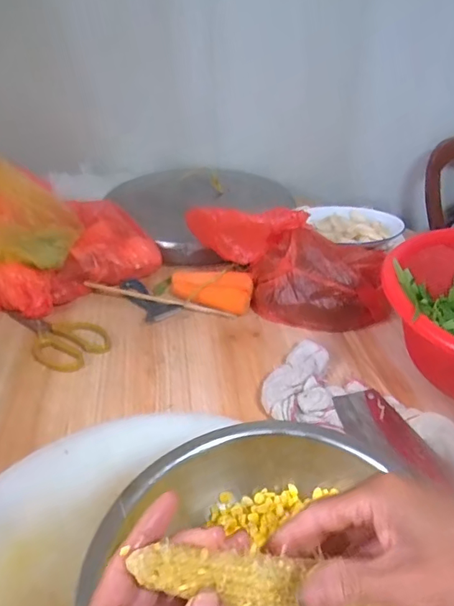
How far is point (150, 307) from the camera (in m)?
0.828
